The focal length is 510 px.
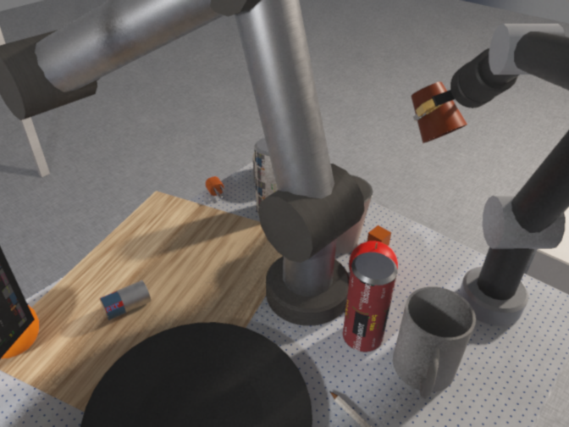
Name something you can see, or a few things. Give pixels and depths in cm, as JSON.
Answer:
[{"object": "mug", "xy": [423, 346], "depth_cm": 56.7}, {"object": "plug", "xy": [215, 186], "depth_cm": 89.6}, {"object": "can", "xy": [368, 301], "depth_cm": 59.0}, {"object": "cup", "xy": [439, 117], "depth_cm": 94.1}]

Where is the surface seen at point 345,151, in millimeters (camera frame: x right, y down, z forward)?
(321, -331, 2700)

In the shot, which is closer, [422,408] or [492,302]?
[422,408]

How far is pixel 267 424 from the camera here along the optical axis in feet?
1.873

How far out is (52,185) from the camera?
2.436 meters

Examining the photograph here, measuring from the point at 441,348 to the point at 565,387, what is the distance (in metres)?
1.350

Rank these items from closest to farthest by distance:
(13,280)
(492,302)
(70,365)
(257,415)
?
(13,280) < (257,415) < (70,365) < (492,302)

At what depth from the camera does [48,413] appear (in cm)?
58.3

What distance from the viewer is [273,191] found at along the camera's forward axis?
32.23 inches

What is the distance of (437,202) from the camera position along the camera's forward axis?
2.366 m

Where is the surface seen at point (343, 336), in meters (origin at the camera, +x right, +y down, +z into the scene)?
(0.077, 0.161, 0.666)

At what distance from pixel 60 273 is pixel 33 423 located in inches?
60.40

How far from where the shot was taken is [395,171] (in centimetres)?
255.6

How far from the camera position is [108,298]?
676mm

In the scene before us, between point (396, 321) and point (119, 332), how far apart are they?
374mm

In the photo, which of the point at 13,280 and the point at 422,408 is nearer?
the point at 13,280

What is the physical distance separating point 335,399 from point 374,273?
157 mm

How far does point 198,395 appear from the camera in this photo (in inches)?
23.61
